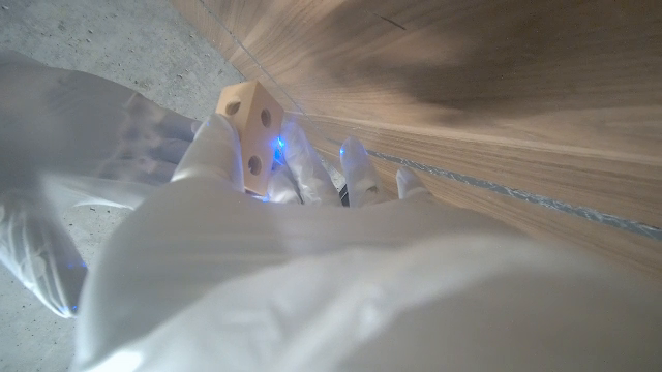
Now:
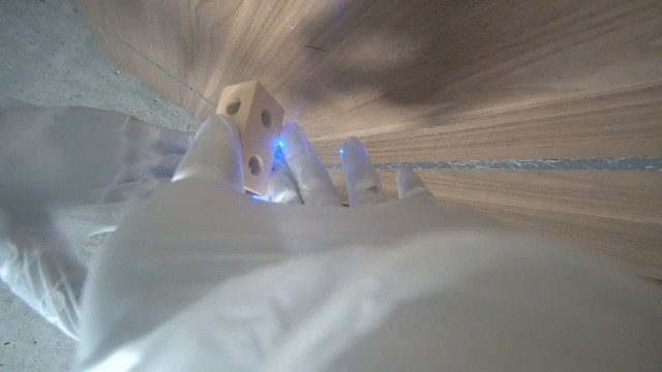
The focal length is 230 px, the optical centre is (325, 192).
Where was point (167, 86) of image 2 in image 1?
[204, 23]
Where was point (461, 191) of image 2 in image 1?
[506, 218]
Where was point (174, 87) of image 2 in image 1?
[212, 26]
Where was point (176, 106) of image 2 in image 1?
[210, 47]
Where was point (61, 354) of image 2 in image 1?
hidden
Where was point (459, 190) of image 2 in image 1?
[504, 216]
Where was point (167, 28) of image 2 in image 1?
out of view
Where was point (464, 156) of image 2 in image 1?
[530, 188]
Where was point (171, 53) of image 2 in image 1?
out of view
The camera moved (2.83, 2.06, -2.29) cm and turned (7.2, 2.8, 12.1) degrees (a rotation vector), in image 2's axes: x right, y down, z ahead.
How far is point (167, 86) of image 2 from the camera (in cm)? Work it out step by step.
In image 1: (204, 23)
Lens distortion: small, but non-square pixels can throw off triangulation
Depth ≈ 53.3 cm
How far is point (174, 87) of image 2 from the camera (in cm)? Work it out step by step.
In image 1: (212, 26)
Lens distortion: small, but non-square pixels can throw off triangulation
Depth ≈ 51.3 cm
